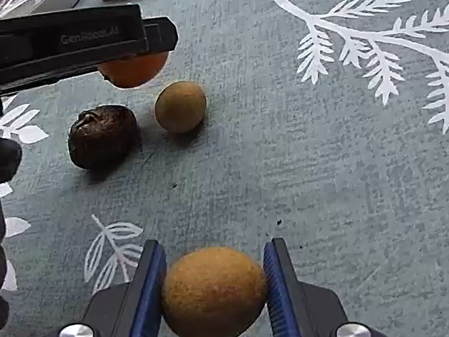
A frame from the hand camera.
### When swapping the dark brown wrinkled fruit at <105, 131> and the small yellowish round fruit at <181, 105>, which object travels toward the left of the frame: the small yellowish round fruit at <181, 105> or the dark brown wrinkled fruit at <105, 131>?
the small yellowish round fruit

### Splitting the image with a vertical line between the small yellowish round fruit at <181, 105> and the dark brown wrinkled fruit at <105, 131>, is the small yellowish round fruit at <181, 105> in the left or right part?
right

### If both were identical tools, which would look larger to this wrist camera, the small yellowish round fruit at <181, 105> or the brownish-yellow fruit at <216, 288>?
the brownish-yellow fruit

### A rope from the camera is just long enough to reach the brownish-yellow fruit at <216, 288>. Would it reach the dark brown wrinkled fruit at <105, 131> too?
no

